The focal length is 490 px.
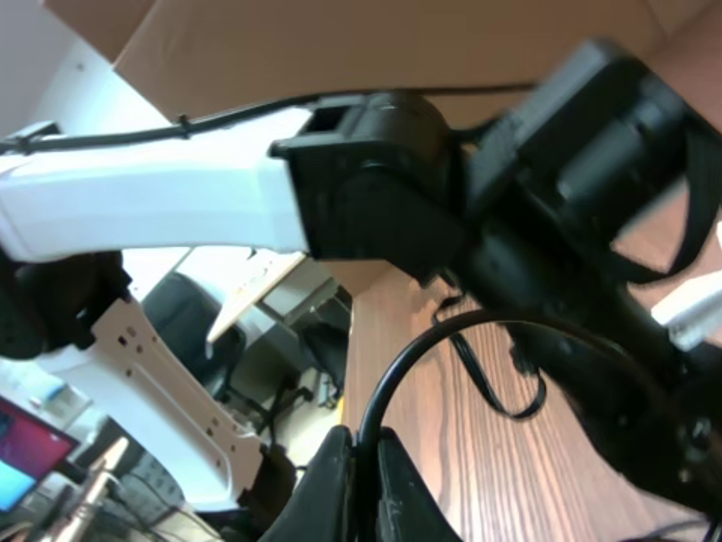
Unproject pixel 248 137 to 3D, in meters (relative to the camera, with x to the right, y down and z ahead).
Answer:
(-0.049, -0.059, 0.215)

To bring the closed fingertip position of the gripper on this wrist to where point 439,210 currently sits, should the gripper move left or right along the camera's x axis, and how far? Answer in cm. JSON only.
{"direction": "right", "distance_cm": 3.2}

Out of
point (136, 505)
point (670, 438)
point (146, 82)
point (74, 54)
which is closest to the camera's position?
point (670, 438)

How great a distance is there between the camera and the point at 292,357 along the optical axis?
2.767 metres

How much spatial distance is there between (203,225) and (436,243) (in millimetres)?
111

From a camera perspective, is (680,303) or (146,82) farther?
(146,82)

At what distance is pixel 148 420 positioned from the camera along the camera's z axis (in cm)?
34.8

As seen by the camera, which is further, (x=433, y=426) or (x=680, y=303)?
(x=433, y=426)

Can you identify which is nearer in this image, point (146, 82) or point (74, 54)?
point (146, 82)

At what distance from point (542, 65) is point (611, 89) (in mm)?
651

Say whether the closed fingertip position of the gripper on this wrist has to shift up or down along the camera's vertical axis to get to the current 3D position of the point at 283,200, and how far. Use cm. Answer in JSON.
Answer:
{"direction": "up", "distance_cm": 6.5}

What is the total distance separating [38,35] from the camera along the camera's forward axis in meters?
2.154

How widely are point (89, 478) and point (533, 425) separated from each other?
1758mm

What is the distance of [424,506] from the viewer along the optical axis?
6.3cm

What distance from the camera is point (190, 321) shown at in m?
2.650

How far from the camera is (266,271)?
2.302 metres

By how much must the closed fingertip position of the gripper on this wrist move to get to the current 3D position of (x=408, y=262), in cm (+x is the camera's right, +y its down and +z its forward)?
(2.0, -3.8, 12.1)

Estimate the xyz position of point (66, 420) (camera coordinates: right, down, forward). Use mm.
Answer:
(-1641, 836, 2719)

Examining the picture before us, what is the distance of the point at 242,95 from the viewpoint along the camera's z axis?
818 mm

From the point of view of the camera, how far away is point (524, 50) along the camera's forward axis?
745 mm

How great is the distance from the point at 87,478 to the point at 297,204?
6.208ft

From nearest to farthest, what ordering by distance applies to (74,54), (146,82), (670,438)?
(670,438)
(146,82)
(74,54)

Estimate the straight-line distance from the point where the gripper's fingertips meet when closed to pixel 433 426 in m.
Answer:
0.466

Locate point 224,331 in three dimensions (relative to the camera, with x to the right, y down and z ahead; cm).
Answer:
(-71.7, 32.1, 258.3)

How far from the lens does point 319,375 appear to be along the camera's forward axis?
2713 mm

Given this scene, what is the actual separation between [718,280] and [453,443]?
1.100 ft

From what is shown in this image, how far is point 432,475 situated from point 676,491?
0.996 feet
